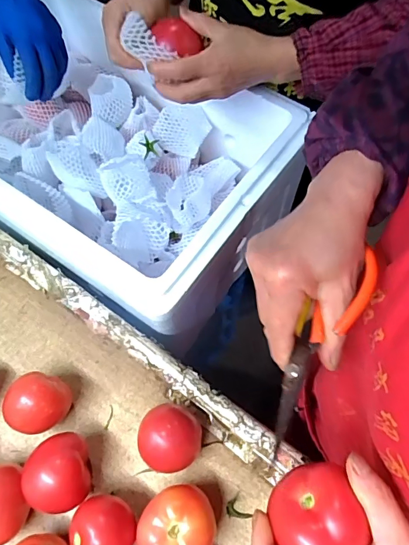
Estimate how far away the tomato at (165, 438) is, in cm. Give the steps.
Edge pixels: (169, 403), (169, 473)
Actual size: about 7.2 cm
Apparent size = 473 - 403 = 70 px
Focal length: about 420 px
Distance from the camera = focal length * actual size / apparent size = 420 * 7.2 / 70 = 43.2 cm
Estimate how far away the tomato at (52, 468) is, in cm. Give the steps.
Edge pixels: (56, 434), (56, 514)
Actual size: about 7.8 cm
Apparent size = 514 - 434 = 80 px
Distance from the camera = focal length * actual size / apparent size = 420 * 7.8 / 80 = 41.0 cm
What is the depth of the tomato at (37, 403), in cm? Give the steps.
Edge pixels: (2, 402), (73, 402)
Actual size: about 7.5 cm
Apparent size = 73 - 2 = 71 px
Distance from the camera = focal length * actual size / apparent size = 420 * 7.5 / 71 = 44.4 cm
